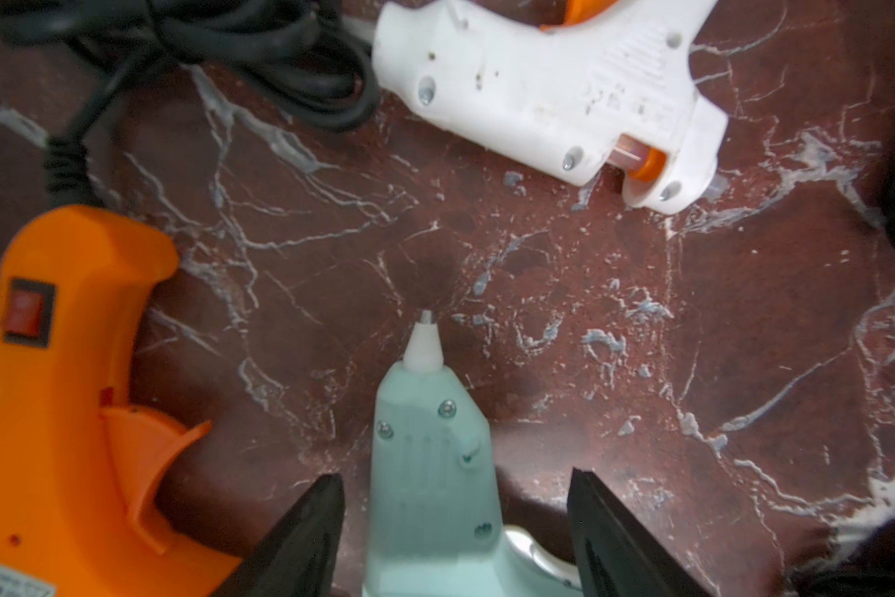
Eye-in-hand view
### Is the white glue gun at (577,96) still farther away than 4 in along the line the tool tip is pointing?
nope

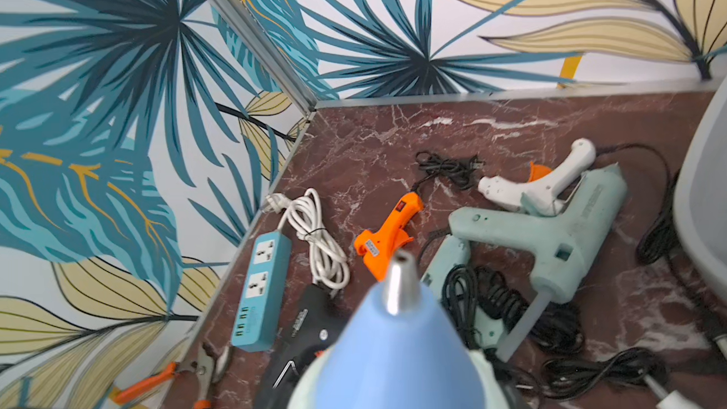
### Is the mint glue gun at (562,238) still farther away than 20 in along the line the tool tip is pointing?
nope

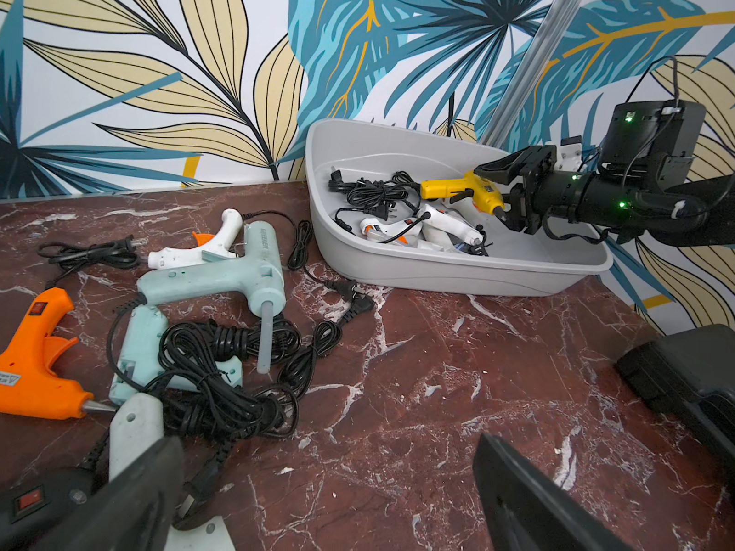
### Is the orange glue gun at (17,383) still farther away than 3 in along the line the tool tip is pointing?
yep

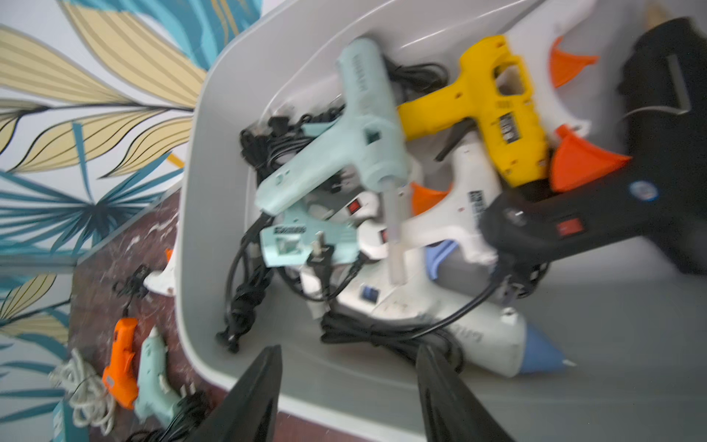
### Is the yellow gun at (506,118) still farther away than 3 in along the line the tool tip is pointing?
yep

